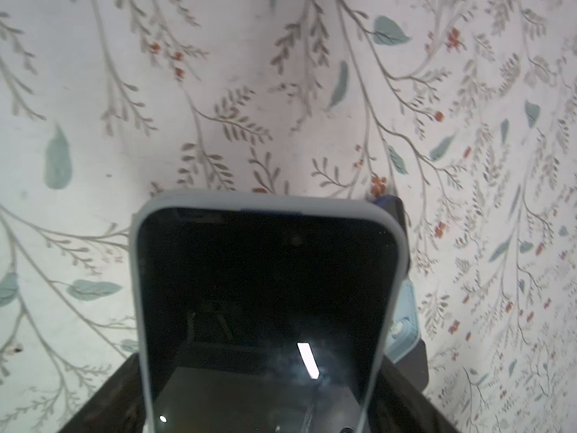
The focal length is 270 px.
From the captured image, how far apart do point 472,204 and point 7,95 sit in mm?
328

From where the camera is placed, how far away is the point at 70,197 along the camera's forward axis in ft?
0.361

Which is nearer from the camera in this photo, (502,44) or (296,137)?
(296,137)

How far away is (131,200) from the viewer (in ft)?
0.403

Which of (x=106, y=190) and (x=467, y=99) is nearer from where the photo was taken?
(x=106, y=190)

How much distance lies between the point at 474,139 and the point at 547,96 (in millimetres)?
98

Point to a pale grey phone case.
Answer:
(137, 280)

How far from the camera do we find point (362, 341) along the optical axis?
0.083m

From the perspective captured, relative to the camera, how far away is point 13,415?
12.2 cm

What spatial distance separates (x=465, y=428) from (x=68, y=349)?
1.676 feet

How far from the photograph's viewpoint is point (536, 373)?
494 mm

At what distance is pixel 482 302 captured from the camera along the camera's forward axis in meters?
0.334

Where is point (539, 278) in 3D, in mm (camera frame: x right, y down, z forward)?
(318, 75, 390)

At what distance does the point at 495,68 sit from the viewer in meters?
0.231

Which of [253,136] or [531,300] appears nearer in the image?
[253,136]

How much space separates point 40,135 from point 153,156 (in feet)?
0.144

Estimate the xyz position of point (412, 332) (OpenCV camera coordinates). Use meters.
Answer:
(0.113, 0.101, 0.268)

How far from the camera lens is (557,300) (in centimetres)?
44.3

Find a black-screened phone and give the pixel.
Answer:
[265, 308]
